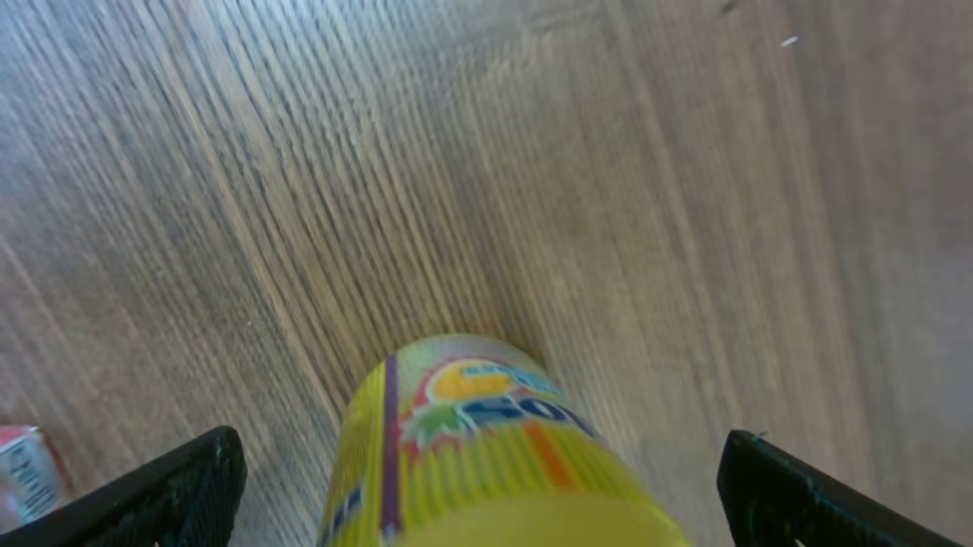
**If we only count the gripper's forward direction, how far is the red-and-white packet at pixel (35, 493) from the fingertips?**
about 8 mm

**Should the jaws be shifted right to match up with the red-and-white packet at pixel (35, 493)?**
no

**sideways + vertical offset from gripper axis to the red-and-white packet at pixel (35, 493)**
101 mm left; 21 mm down

